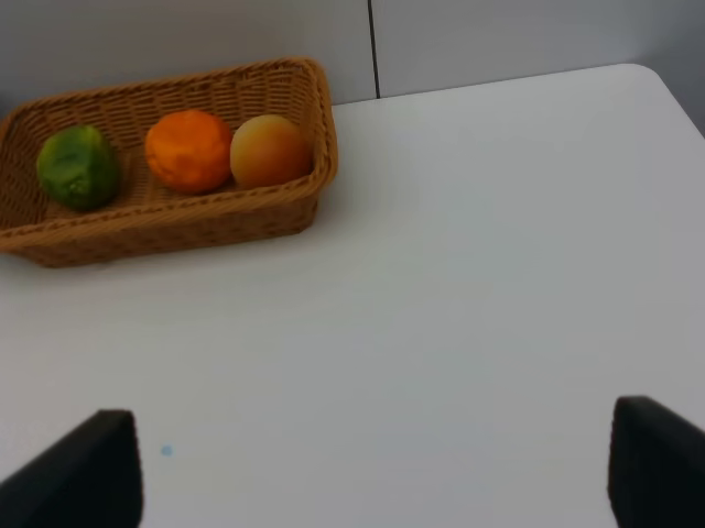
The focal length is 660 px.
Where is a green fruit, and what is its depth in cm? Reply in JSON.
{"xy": [77, 162], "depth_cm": 54.7}
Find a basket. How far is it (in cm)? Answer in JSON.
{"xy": [150, 219], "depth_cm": 48.9}
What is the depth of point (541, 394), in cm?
42.8
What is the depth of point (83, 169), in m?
0.547
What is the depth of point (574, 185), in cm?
55.9
